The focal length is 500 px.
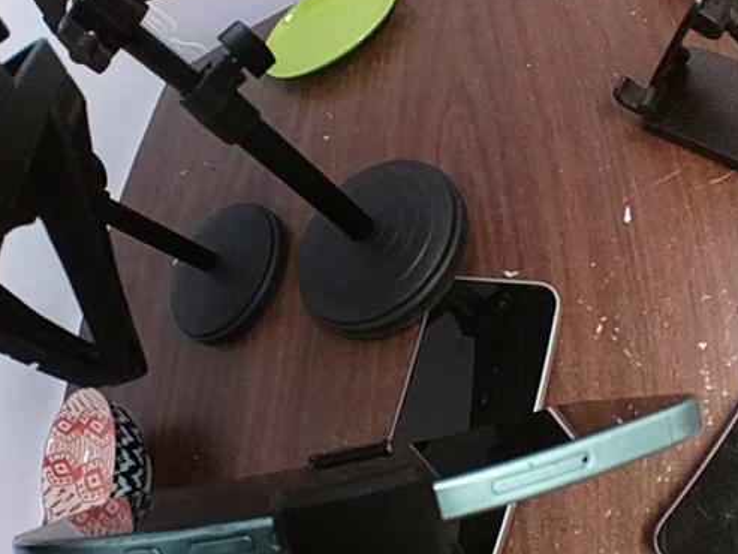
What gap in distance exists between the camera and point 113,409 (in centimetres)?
30.4

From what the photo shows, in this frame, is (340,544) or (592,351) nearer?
(340,544)

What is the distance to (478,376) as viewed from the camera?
0.764ft

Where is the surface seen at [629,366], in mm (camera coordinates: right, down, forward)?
(117, 39, 203)

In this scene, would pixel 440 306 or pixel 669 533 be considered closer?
pixel 669 533

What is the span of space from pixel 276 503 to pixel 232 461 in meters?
0.26

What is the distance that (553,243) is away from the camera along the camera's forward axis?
9.80 inches

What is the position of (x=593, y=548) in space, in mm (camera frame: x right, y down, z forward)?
(96, 114, 178)

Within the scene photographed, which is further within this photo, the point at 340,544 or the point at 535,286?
the point at 535,286

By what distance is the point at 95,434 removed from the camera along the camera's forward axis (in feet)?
1.15

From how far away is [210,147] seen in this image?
47.8 centimetres

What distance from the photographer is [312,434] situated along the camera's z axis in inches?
10.92

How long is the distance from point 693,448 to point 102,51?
0.923ft

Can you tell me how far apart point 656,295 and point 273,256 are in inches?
9.35

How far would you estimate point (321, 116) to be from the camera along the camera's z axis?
39.8 centimetres

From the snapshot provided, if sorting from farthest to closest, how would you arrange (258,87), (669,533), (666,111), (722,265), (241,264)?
(258,87) > (241,264) > (666,111) > (722,265) > (669,533)

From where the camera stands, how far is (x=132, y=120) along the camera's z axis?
2.020ft

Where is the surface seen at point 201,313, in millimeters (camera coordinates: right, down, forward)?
(-120, 26, 347)

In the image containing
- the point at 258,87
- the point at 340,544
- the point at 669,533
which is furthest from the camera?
the point at 258,87

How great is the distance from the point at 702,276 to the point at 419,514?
20.1cm

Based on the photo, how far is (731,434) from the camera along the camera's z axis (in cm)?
16.0

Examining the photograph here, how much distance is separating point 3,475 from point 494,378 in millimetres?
492

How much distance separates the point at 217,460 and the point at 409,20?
37.8 cm
